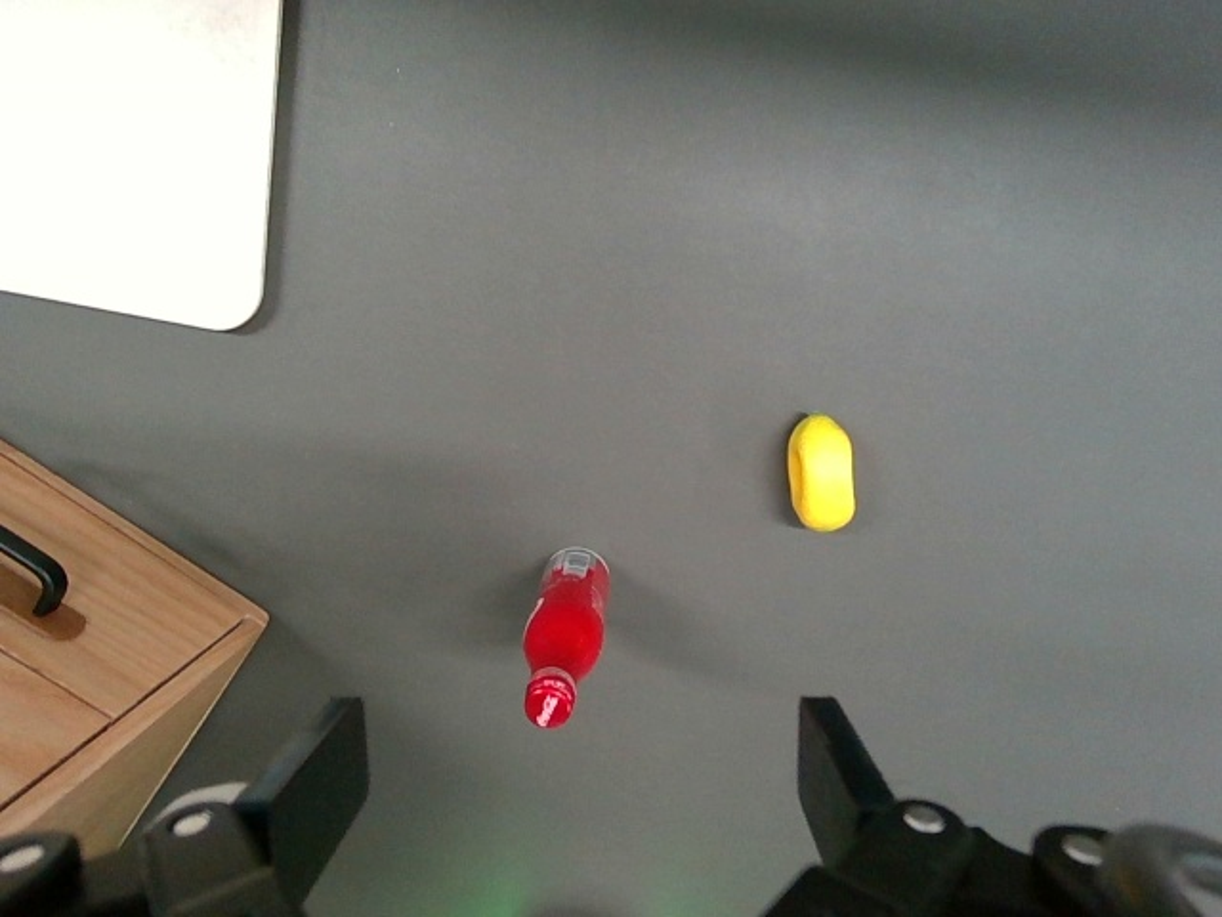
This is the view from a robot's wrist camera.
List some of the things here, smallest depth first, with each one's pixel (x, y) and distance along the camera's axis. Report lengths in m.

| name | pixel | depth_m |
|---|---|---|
| wooden drawer box | [102, 692] | 0.440 |
| red bottle | [564, 631] | 0.470 |
| white board | [136, 136] | 0.514 |
| yellow object | [820, 451] | 0.519 |

